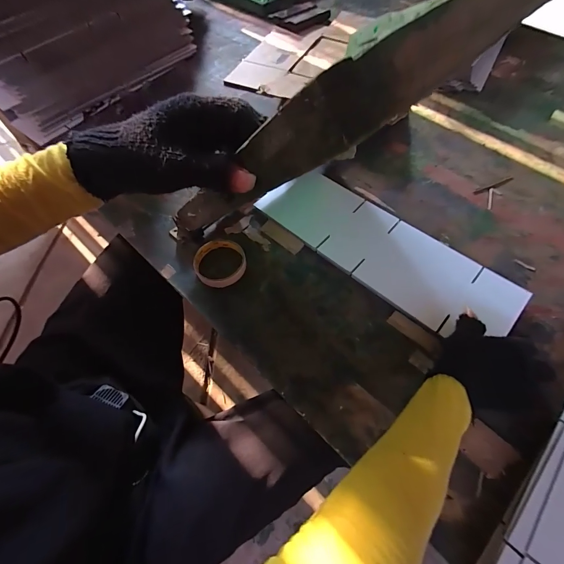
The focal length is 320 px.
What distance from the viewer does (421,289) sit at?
18.93 inches

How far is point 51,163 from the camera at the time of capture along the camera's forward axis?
26.6 centimetres

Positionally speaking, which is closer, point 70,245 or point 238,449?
point 238,449

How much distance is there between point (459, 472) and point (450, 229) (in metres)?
0.370

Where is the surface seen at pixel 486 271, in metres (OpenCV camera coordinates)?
(0.314, -0.017, 0.485)

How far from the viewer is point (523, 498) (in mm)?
332

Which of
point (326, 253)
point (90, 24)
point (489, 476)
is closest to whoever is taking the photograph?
point (489, 476)

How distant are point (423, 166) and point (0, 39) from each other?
83.0cm

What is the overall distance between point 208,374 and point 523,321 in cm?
79.2

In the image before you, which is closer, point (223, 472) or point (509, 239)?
point (223, 472)

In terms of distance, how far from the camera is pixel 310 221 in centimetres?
55.2

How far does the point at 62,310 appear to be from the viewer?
0.522 meters

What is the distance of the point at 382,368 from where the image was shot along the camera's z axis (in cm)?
43.5

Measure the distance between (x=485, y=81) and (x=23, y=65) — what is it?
3.245 ft

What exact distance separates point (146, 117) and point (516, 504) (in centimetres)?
51.9

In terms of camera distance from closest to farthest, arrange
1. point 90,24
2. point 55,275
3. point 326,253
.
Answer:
1. point 326,253
2. point 90,24
3. point 55,275

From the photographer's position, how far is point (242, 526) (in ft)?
1.173

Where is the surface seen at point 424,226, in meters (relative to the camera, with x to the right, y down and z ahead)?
(0.246, -0.097, 0.547)

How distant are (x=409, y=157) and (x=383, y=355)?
16.85 inches

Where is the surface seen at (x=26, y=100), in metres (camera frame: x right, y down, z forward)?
(-0.525, -0.373, 0.649)

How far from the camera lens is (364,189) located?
602 millimetres

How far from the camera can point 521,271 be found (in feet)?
1.676

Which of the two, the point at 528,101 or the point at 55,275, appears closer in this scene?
the point at 528,101
